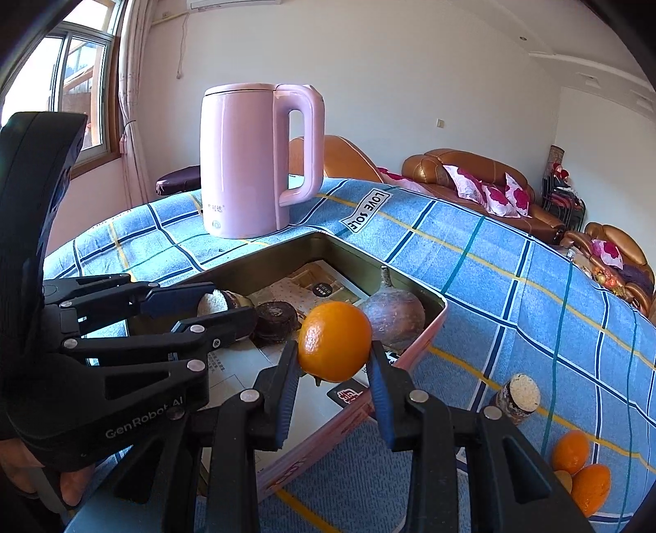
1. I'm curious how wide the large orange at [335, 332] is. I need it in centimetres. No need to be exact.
The width of the large orange at [335, 332] is 3 centimeters.
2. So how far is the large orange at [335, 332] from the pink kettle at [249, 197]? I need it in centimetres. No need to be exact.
The distance separating the large orange at [335, 332] and the pink kettle at [249, 197] is roughly 27 centimeters.
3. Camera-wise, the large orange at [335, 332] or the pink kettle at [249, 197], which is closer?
Measured from the camera, the closer of the large orange at [335, 332] and the pink kettle at [249, 197] is the large orange.
